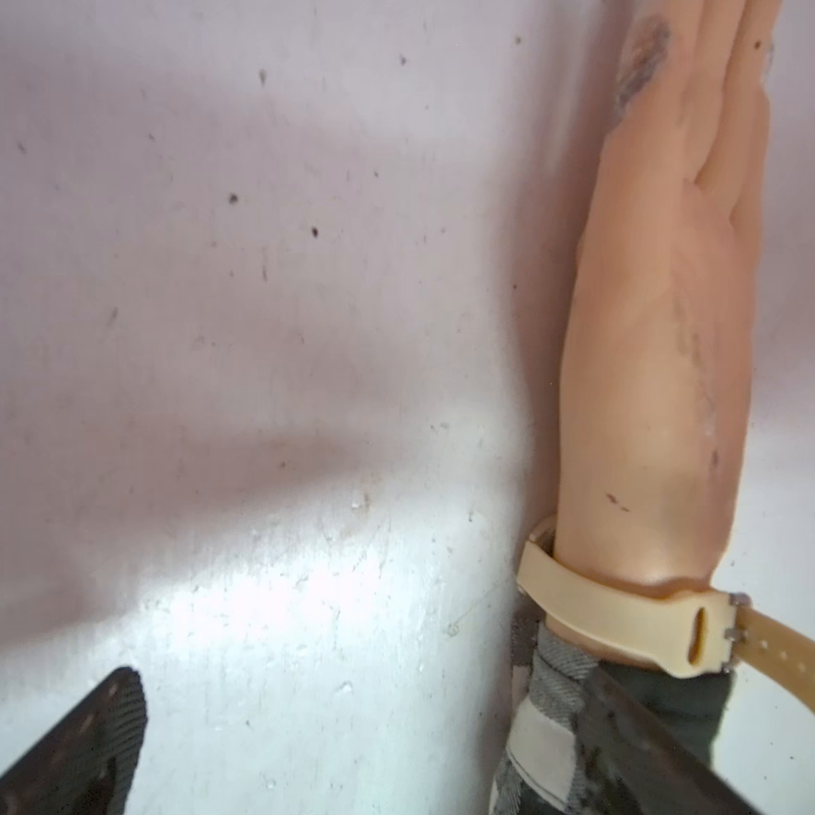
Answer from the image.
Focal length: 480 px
Operator: In the photo, does the beige strap located at (681, 632) appear to the left of the hand? (Y/N)
Robot: N
Operator: What distance along the pointing axis separates the jaws from the beige strap located at (681, 632) in millimetres?
Robot: Around 28 mm
